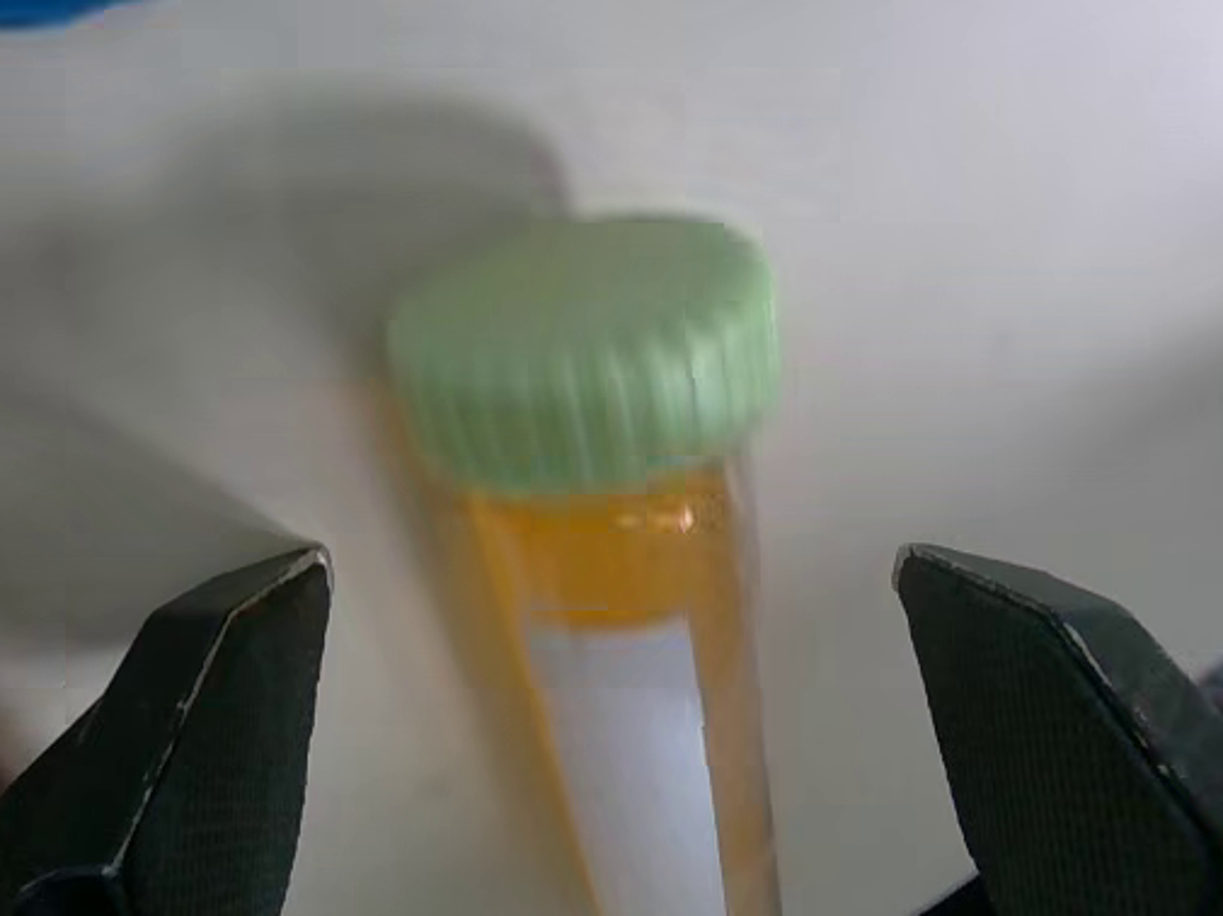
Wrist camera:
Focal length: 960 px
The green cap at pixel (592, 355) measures 3.3 cm across.
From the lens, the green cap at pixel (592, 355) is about 7.3 cm away.
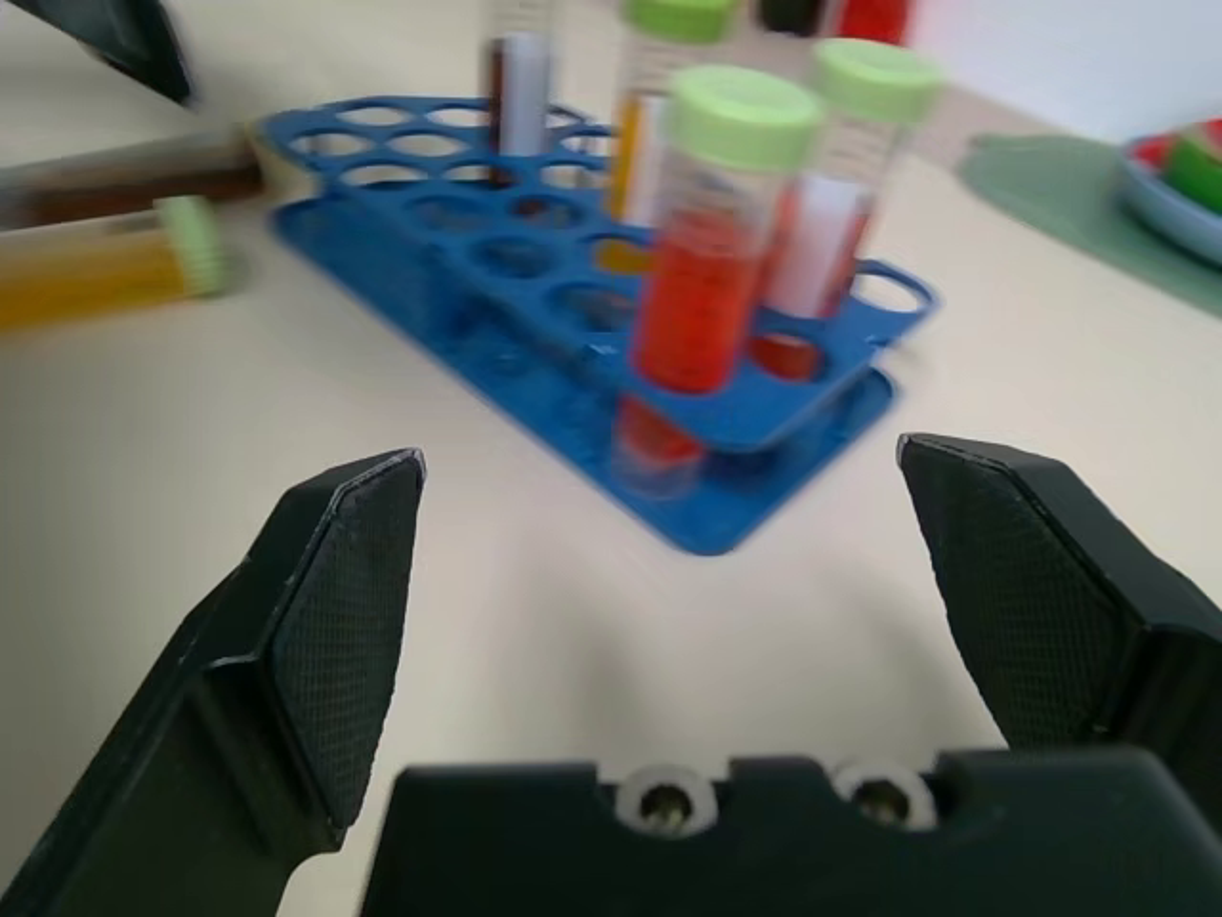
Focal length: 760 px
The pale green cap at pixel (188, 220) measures 1.6 cm across.
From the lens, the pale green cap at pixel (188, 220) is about 25.8 cm away.
